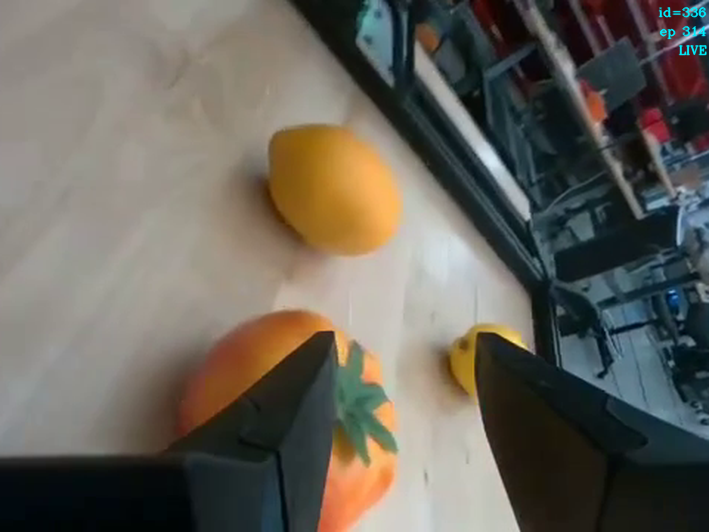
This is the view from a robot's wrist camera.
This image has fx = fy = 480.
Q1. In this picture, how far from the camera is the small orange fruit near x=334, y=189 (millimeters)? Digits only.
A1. 229

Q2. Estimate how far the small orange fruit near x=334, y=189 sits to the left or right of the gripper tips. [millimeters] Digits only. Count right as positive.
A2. -24

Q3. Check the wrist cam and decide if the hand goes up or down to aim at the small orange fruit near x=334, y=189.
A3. up

